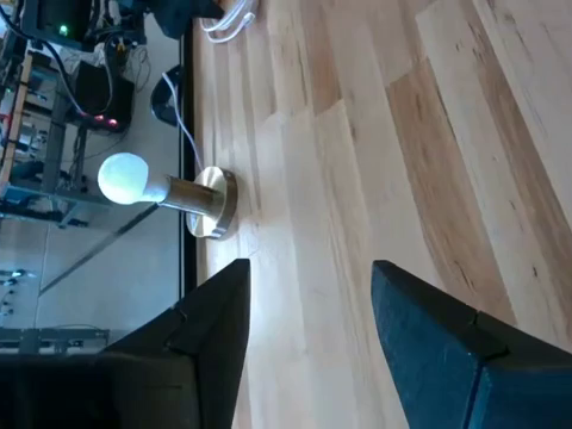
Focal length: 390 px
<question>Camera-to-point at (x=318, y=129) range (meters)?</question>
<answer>0.406 meters</answer>
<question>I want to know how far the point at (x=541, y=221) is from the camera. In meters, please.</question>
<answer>0.241 meters</answer>
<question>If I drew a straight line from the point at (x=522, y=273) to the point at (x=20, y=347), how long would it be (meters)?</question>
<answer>3.103 meters</answer>
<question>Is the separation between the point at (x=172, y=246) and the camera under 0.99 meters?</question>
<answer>no</answer>
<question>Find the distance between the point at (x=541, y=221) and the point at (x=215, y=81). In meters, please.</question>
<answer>0.496 meters</answer>
